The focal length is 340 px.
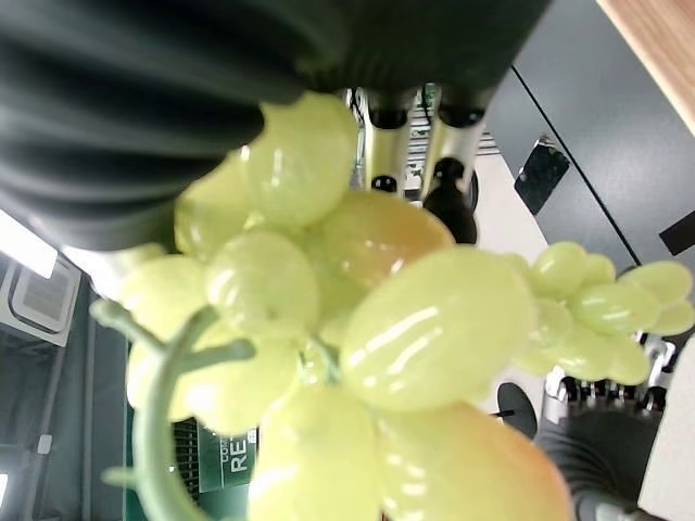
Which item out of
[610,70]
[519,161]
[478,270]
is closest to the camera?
[478,270]

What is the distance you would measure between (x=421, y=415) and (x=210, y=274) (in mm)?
50

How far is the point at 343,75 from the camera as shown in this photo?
0.068m

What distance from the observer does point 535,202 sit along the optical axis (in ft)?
2.583

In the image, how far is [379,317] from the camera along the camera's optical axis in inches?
2.63

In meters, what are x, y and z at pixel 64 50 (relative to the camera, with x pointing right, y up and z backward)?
(-0.033, 0.028, -0.042)

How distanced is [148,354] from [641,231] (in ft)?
2.334

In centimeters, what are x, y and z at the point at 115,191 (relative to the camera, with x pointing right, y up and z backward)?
(-3.7, 1.5, -5.9)

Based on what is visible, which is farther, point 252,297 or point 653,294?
point 653,294

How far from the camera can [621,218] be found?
574 millimetres

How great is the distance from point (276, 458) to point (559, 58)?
896 mm

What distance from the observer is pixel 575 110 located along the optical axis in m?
0.651

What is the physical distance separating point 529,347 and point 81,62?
15.1 centimetres

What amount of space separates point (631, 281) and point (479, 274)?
11.4 cm

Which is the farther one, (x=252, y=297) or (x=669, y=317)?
(x=669, y=317)

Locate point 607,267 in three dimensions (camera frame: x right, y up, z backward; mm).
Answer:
(106, 4, -132)

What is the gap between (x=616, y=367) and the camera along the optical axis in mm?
133

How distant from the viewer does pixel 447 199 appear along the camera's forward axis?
108 millimetres

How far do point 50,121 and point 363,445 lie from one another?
2.91 inches

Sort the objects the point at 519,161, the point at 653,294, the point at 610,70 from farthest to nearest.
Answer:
the point at 519,161 → the point at 610,70 → the point at 653,294

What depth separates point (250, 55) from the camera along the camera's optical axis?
0.051 metres

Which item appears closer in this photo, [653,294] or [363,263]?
[363,263]

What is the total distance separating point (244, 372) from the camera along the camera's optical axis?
0.076 m
